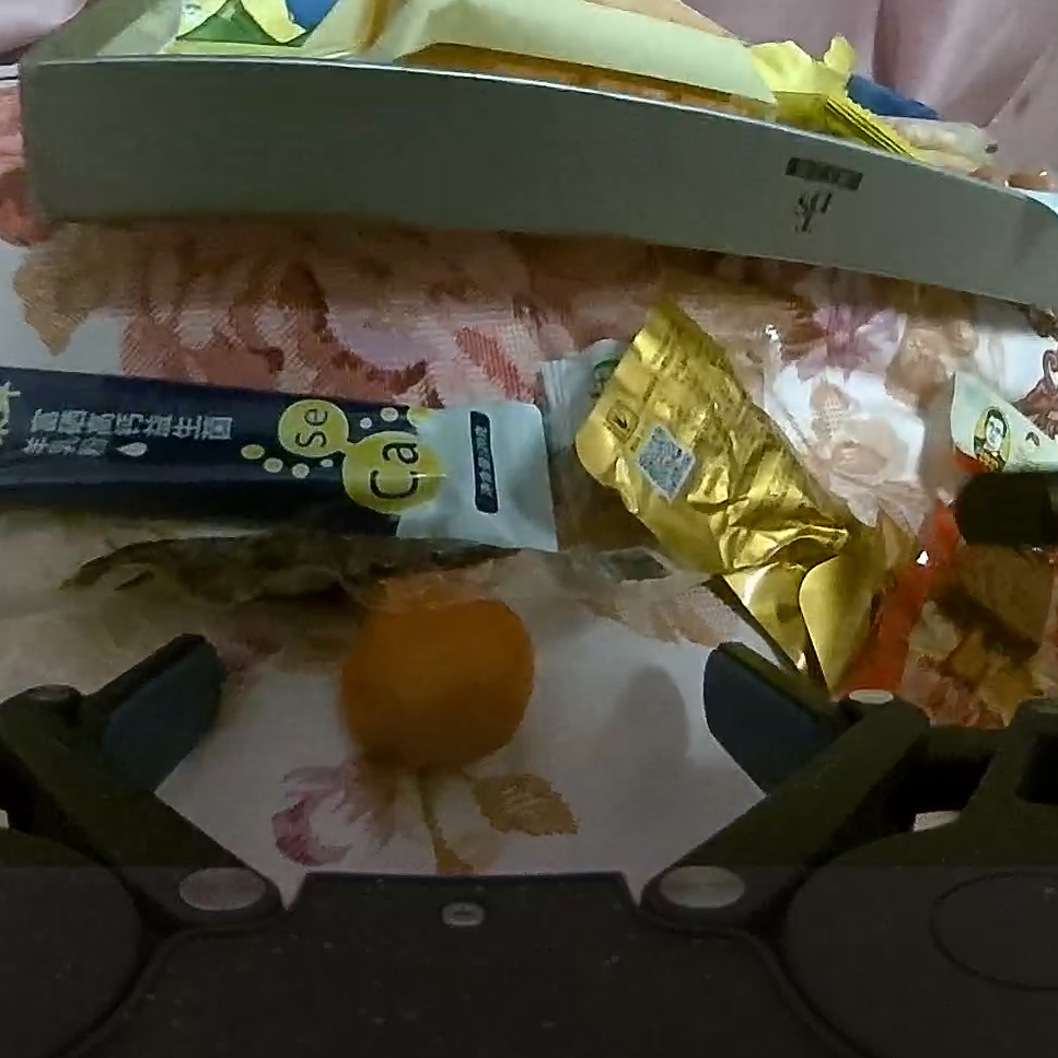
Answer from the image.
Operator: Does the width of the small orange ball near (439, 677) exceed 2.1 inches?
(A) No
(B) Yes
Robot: A
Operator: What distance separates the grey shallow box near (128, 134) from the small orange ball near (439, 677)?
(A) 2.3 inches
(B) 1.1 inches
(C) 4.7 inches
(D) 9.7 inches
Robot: C
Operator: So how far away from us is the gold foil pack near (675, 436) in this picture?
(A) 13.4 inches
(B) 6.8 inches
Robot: B
